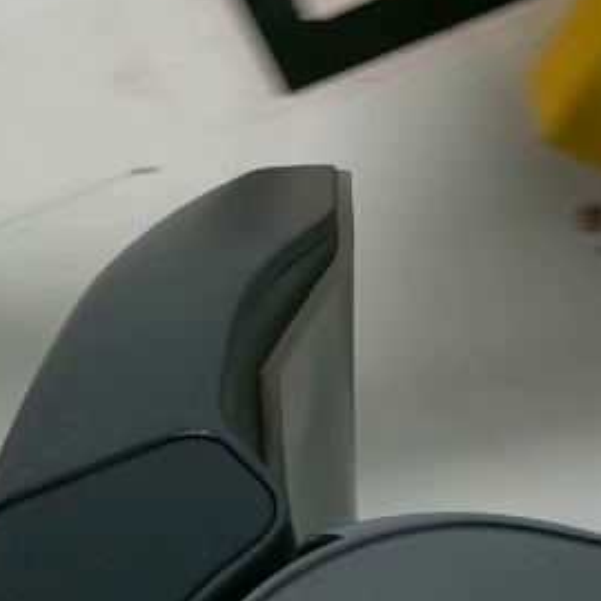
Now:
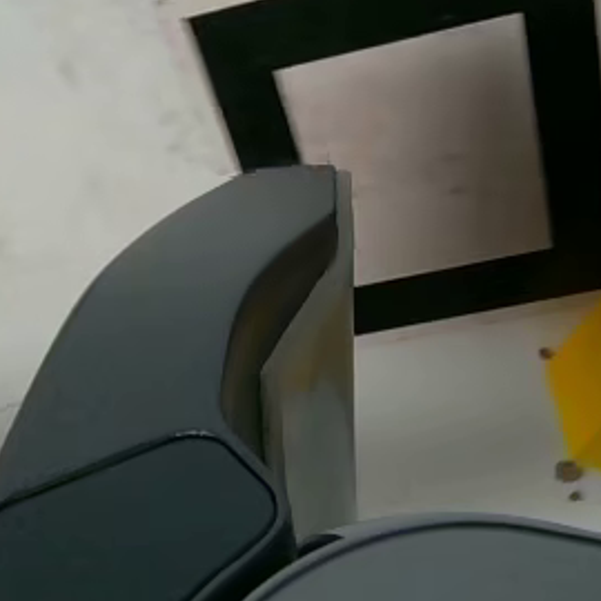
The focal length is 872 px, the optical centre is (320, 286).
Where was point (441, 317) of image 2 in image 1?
[423, 42]
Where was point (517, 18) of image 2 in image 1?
out of view
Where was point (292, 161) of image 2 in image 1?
out of view
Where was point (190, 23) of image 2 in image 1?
out of view
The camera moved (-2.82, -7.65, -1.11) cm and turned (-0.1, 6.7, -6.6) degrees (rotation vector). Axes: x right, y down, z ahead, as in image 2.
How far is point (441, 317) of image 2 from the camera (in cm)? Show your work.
Same point in image 1: (423, 42)
Lens distortion: small
Corrected for the turn = (423, 42) rotated by (0.1, -6.7, 6.6) degrees = (348, 50)
Shift in y = 50 - 317 = -267 px
Pixels from centre = 50 - 286 = -236 px
Depth = (focal length · move down - pixels from centre · move ahead) / shift = (872 · (-7.65) - (-236) · (-1.11)) / (-267) = (-6670.8 - 261.96) / (-267) = -6932.76 / (-267) = 26.0 cm
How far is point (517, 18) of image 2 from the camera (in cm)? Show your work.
Same point in image 1: out of view, so can't triangulate
Estimated depth ≈ 20.5 cm
